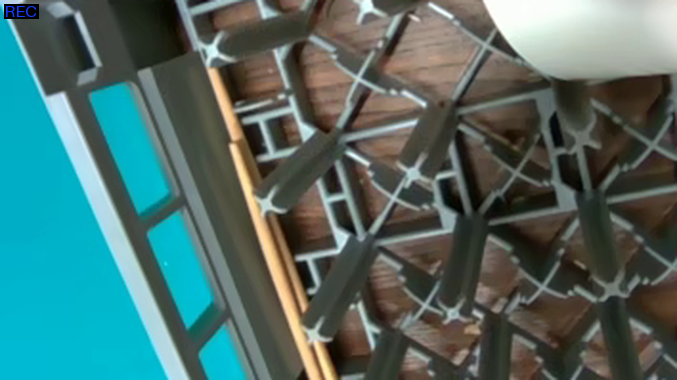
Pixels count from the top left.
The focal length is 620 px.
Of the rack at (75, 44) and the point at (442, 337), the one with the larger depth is the point at (442, 337).
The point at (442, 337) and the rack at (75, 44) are 0.209 m apart.
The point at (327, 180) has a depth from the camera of 0.290 m.
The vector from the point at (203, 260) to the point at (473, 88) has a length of 0.137 m.
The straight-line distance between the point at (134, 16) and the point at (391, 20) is 0.105 m.
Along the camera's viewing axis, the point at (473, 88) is 0.264 m out.
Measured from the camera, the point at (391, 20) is 0.266 m away.
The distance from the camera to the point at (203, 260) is 0.270 m.
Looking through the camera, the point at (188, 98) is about 0.267 m away.
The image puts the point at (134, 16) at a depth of 0.257 m.
